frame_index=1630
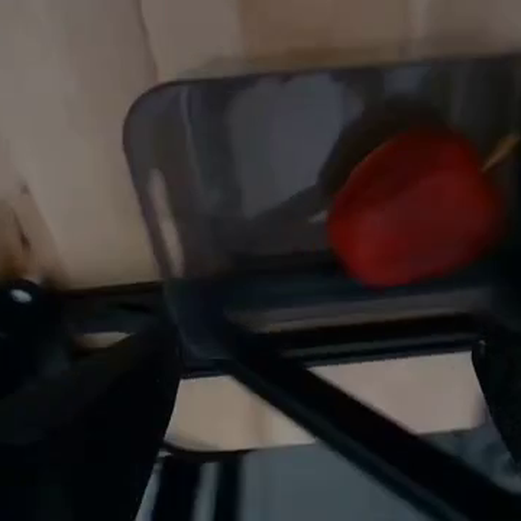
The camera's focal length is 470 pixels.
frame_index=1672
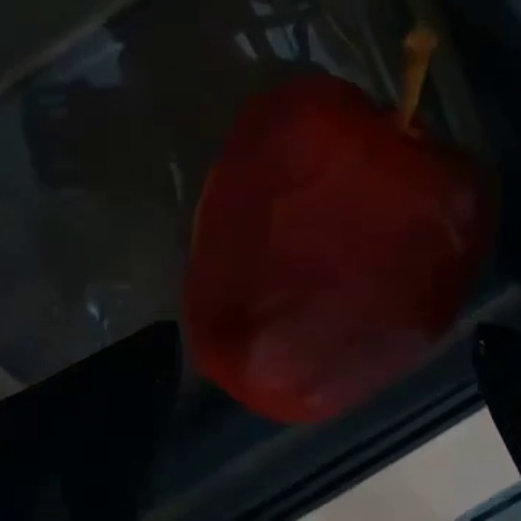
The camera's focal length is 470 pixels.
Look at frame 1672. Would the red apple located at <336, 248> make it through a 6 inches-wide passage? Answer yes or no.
Yes.
